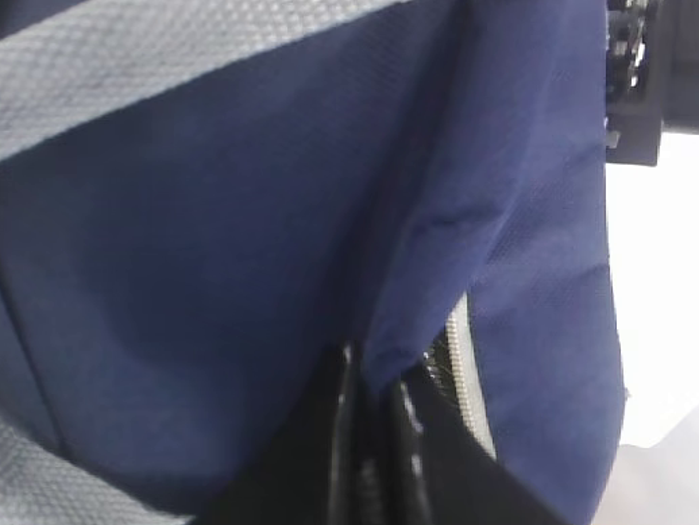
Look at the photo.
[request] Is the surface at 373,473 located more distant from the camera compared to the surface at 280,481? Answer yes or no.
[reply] yes
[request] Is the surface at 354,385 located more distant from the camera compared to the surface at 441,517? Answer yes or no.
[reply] yes
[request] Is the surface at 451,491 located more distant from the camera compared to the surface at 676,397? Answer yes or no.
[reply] no
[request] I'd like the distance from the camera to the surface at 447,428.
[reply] 0.090 meters
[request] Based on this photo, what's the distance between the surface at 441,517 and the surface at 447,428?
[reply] 0.020 meters
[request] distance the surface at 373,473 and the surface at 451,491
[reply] 0.026 meters
